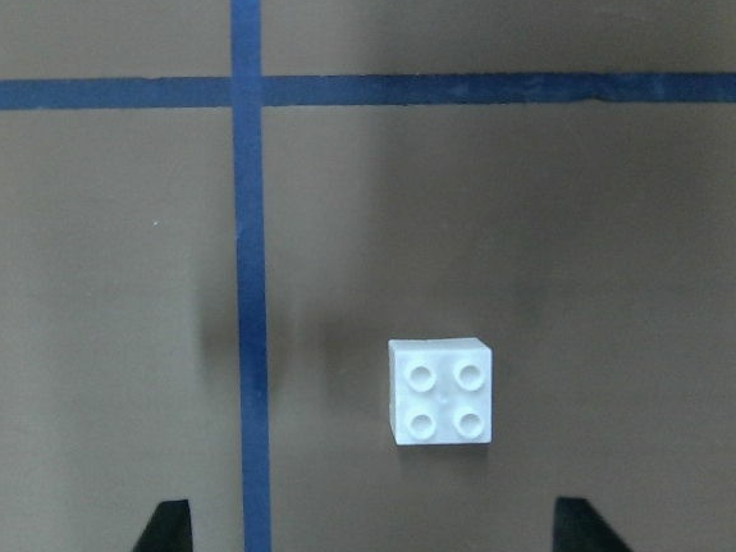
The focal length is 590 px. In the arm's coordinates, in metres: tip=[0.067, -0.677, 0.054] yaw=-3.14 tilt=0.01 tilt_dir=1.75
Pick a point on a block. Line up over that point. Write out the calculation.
Block: at (438, 378)
Going straight down, the gripper lands at: (364, 434)
Error right in the image ≈ 0.023 m
Error up in the image ≈ 0.026 m
Image right, in the arm's axes = (cos(yaw), sin(yaw)) = (cos(-3.14), sin(-3.14)) = (-1.000, -0.002)
Image up, in the arm's axes = (-sin(yaw), cos(yaw)) = (0.002, -1.000)
Move = error right · image right + error up · image up = 0.023 · (-1.000, -0.002) + 0.026 · (0.002, -1.000) = (-0.023, -0.026) m
Goal = tip + move = (0.067, -0.677) + (-0.023, -0.026) = (0.044, -0.703) m
Distance to move = √((-0.023)² + (-0.026)²) = 0.035 m
Lined up before moving (within 0.02 m)? 0.035 ≥ 0.02, so no
